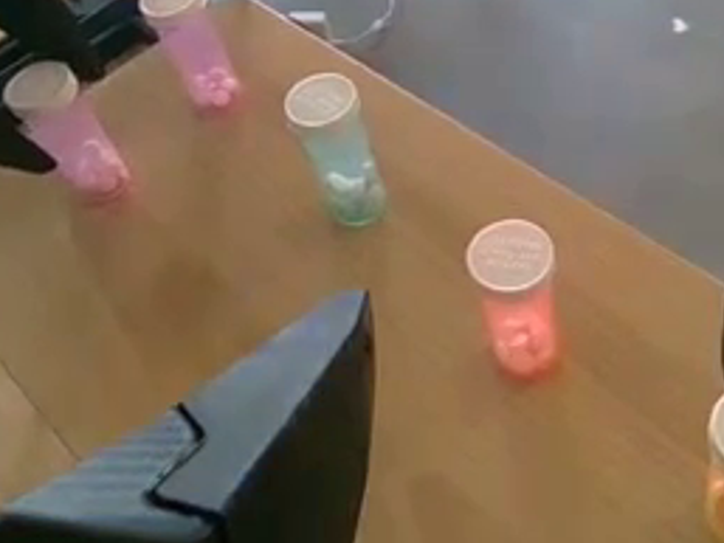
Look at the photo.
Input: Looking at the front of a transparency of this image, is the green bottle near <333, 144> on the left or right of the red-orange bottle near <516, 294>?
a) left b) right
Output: a
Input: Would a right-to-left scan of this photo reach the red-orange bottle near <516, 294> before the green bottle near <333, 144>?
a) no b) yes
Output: b
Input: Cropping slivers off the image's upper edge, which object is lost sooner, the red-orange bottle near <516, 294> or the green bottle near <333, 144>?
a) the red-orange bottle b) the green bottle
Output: b
